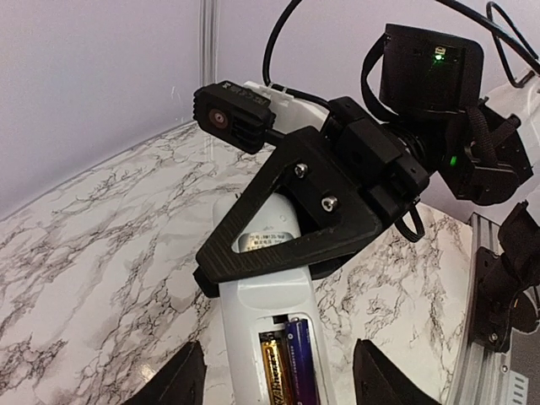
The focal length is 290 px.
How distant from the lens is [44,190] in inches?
17.94

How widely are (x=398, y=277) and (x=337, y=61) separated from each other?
1.416 feet

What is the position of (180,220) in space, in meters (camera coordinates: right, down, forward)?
(-0.144, 0.018, 0.417)

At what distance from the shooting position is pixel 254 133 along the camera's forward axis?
0.561 feet

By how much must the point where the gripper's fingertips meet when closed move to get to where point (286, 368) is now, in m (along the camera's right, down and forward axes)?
(0.004, 0.013, 0.013)

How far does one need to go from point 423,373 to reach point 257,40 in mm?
709

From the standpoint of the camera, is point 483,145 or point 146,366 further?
point 146,366

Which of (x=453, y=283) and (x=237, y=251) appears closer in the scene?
(x=237, y=251)

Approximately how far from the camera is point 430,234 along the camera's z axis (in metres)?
0.440

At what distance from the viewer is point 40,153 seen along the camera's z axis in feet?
1.389

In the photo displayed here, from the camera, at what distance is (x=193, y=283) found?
1.094 ft

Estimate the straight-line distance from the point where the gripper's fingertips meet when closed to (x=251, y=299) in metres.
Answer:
0.031

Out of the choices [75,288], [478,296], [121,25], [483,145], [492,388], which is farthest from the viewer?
[121,25]

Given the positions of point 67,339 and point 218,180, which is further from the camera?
point 218,180

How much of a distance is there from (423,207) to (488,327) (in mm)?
272

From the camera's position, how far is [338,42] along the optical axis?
50.1 cm

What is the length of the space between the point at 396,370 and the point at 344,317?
0.860 ft

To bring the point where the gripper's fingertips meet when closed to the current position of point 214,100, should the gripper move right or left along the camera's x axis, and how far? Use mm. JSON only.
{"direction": "left", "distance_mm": 39}

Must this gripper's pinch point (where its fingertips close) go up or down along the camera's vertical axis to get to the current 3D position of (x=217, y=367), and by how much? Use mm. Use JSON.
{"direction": "down", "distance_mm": 108}

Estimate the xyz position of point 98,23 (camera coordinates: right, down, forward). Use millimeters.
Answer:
(-353, -369, 409)

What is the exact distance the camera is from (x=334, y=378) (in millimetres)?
253

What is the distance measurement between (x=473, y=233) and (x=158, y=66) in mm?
772

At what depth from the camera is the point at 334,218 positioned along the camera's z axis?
128 millimetres

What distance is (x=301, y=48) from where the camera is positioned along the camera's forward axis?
1.810 feet

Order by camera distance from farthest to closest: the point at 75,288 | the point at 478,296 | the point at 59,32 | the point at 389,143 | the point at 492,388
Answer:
the point at 59,32 > the point at 478,296 > the point at 75,288 > the point at 492,388 > the point at 389,143

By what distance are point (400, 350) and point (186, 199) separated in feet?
1.264

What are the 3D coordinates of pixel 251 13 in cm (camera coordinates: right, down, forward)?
(-5.5, -46.1, 56.4)
